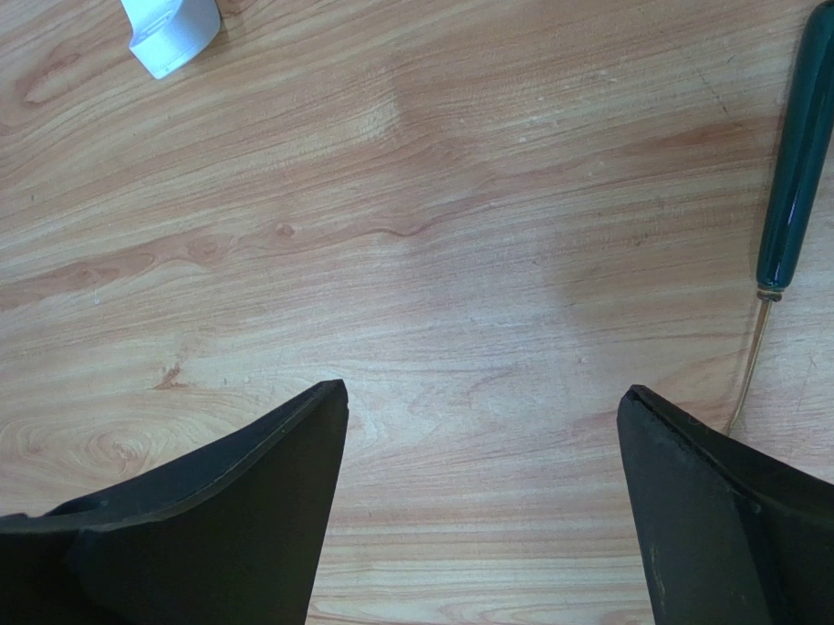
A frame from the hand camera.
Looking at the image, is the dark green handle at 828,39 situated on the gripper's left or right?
Right
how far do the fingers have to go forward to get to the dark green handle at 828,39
8.4 centimetres
